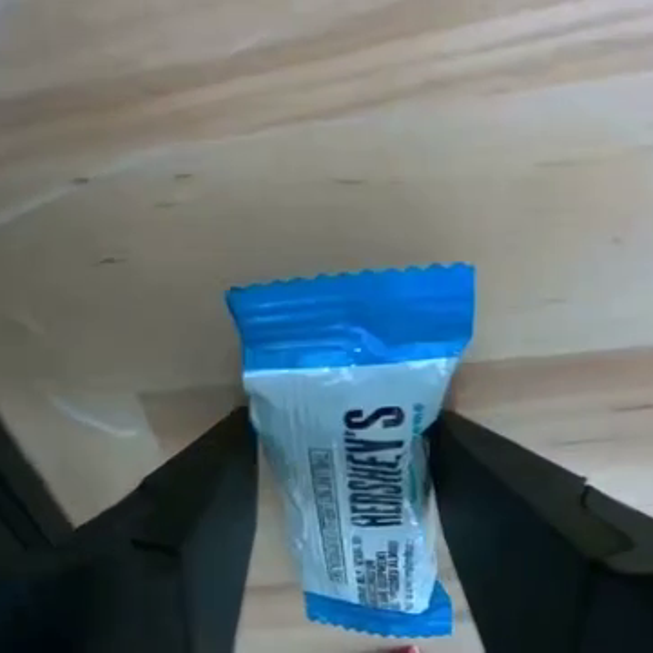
Q1. Give the straight-line distance between the candy bar located at (354,461) and the tool tip. In cm, please.
A1. About 1.2 cm straight-line.

